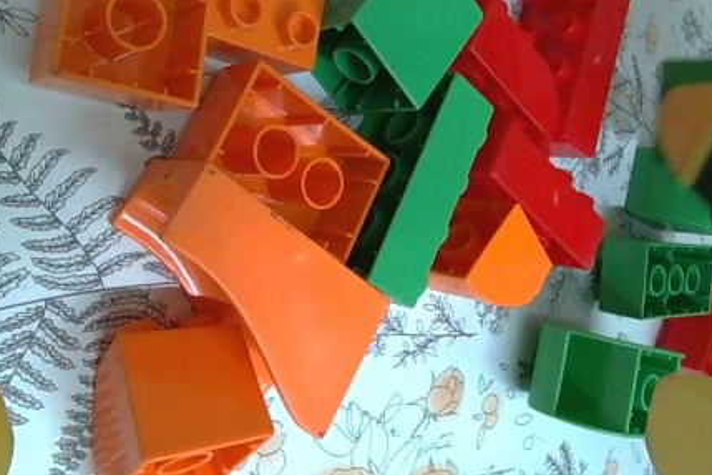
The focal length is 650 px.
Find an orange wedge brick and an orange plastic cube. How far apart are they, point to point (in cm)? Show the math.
Orange wedge brick: pixel (277, 288), depth ≈ 14.6 cm
Orange plastic cube: pixel (178, 412), depth ≈ 13.9 cm
Difference across the image ≈ 3.3 cm
Depth difference = 14.6 − 13.9 = 0.7 cm
Total distance = √(difference across the image² + depth difference²) = √(3.3² + 0.7²) = 3.4 cm
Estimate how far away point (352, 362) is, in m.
0.16
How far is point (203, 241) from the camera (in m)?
0.13
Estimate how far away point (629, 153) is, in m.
0.29
